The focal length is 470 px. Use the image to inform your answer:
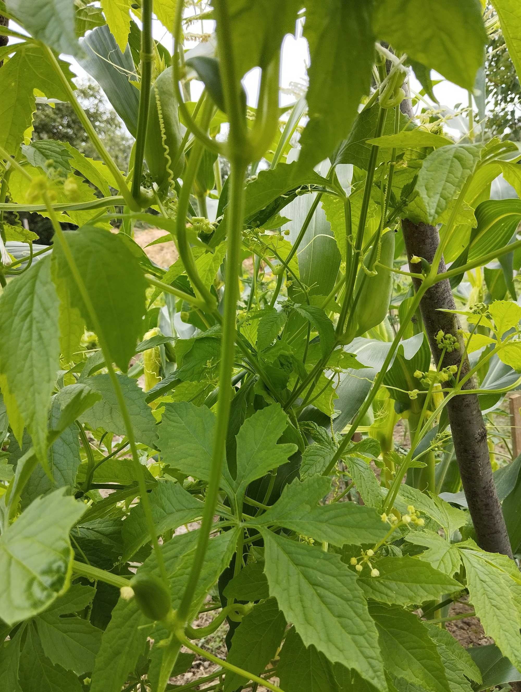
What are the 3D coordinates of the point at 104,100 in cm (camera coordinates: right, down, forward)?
(-121, -189, 366)

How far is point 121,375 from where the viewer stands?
30 centimetres

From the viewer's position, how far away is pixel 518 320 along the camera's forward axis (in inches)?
15.1

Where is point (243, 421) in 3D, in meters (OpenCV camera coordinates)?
(-0.01, 0.06, 0.37)

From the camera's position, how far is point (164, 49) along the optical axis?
435 mm

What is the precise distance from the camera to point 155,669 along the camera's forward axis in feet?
0.75

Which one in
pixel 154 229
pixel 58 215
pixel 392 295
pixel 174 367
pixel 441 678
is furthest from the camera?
pixel 154 229

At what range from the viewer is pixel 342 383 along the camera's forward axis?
61cm

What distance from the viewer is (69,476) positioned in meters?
0.27

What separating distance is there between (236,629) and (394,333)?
1003 millimetres

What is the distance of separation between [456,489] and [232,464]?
683mm

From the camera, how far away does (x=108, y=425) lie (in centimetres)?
28

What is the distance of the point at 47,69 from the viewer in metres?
0.29

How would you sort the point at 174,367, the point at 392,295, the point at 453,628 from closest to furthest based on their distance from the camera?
the point at 174,367
the point at 453,628
the point at 392,295

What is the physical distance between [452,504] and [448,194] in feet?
2.20

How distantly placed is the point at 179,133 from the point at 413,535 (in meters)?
0.31

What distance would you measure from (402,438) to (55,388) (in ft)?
5.32

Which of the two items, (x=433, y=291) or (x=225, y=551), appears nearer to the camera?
(x=225, y=551)

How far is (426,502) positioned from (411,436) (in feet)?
1.52

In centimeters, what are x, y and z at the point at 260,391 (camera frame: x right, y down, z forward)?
(0, 3, 35)

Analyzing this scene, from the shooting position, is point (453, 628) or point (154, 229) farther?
point (154, 229)

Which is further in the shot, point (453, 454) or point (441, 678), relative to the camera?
point (453, 454)

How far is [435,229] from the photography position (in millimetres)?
400
